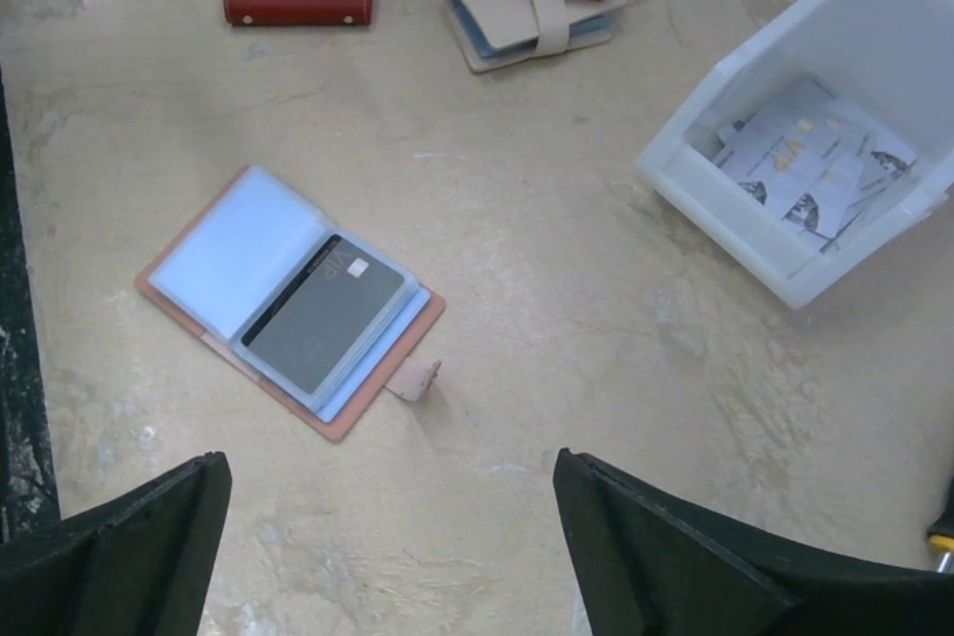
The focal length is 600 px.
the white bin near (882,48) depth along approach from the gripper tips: 28.8 centimetres.
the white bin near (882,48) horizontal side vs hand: Right.
